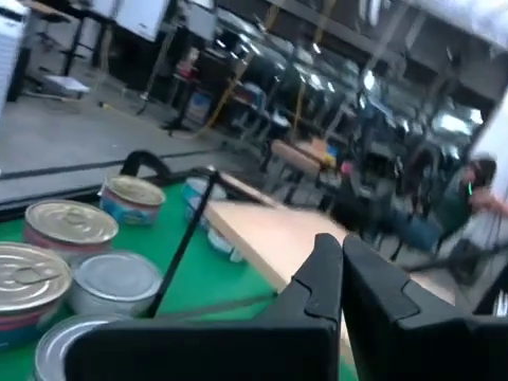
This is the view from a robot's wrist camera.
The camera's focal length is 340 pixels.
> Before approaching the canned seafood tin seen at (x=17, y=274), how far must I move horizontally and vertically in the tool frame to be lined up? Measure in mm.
left: 247 millimetres, then down: 101 millimetres
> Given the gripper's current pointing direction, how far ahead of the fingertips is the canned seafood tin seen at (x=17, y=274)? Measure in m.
0.140 metres
